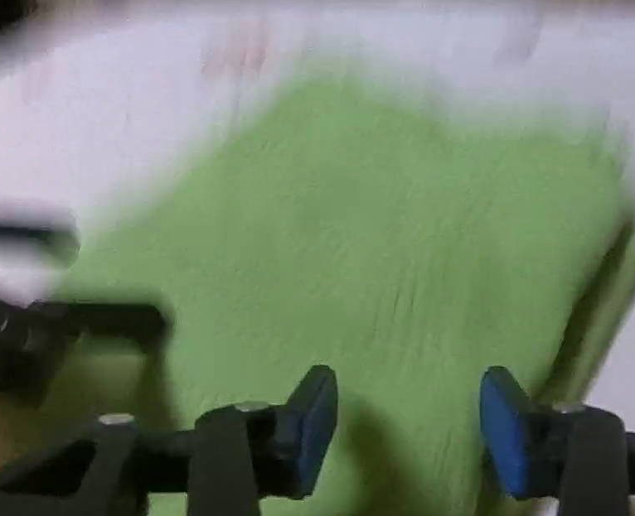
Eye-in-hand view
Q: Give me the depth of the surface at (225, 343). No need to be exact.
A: It's roughly 270 mm from the lens.
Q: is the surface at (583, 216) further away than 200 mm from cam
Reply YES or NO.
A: YES.
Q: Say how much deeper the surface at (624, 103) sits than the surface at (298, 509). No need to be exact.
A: 164 mm more distance.
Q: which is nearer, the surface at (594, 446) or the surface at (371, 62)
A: I'd say the surface at (594, 446).
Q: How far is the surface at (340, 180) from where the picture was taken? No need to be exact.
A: Roughly 339 mm.
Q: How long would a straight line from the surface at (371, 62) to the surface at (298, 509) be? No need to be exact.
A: Around 355 mm.
